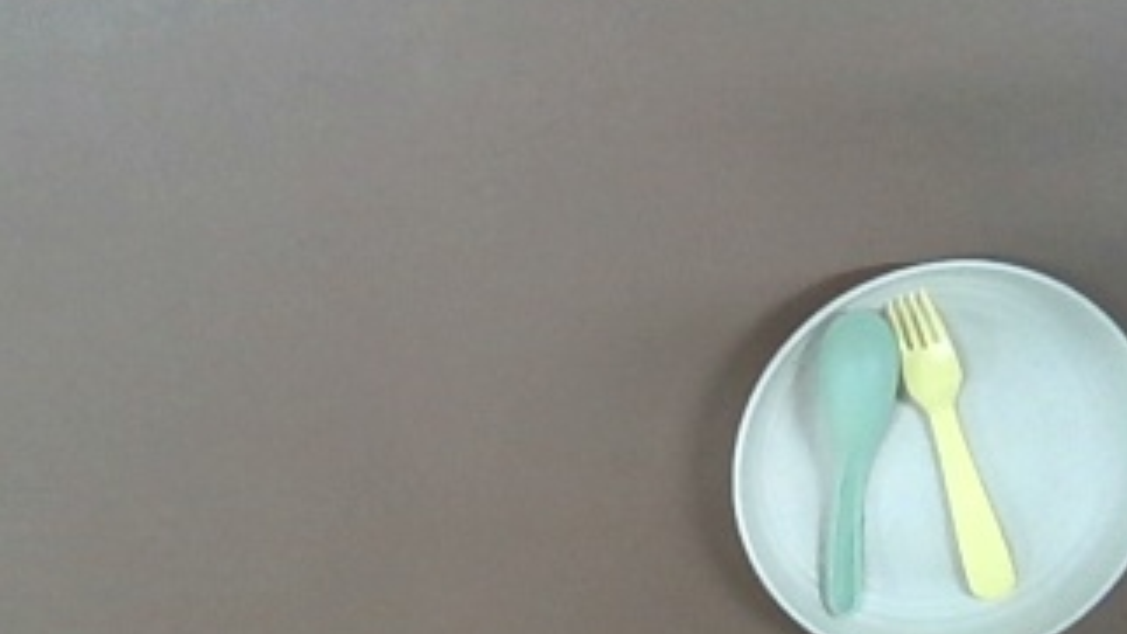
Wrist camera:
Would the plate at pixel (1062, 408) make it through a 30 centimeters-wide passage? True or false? True.
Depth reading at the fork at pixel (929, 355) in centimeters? 61.7 centimeters or so.
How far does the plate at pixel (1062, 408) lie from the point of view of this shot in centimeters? Close to 63.7 centimeters.
